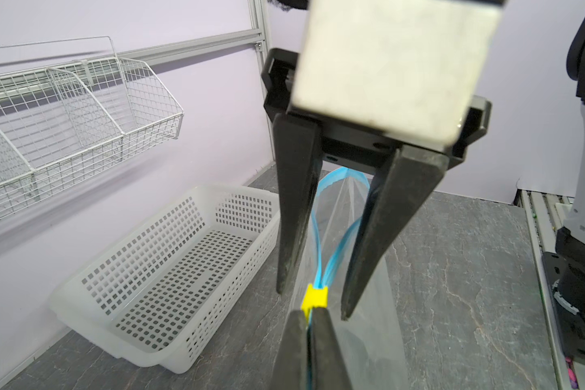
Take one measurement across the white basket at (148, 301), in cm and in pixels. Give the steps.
True size ≈ 36.1 cm
Opposite edges: (106, 351), (222, 186)
Apparent size = √((222 − 106)² + (351 − 186)²) = 202 px
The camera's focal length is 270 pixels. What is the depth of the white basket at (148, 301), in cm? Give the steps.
Distance from the camera = focal length × true size / apparent size = 270 × 36.1 / 202 = 48.3 cm
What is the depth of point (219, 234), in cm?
65.4
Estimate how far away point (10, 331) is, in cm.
44.3
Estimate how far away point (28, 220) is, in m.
0.447
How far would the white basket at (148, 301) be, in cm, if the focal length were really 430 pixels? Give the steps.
Distance from the camera = focal length × true size / apparent size = 430 × 36.1 / 202 = 76.8 cm
